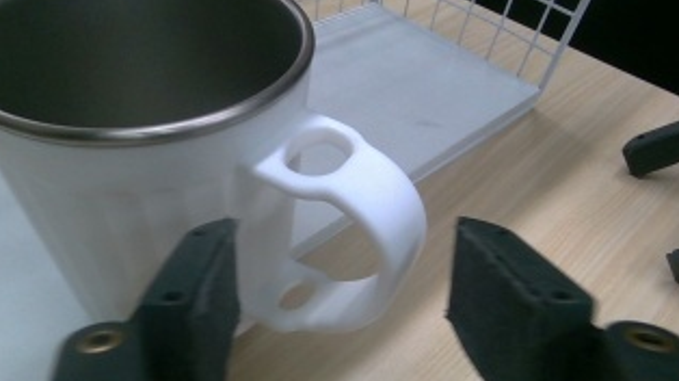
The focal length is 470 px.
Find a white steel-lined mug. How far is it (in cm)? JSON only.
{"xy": [135, 150], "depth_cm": 10.0}
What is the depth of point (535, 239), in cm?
24.0
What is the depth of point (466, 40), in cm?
36.7
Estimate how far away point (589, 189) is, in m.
0.269
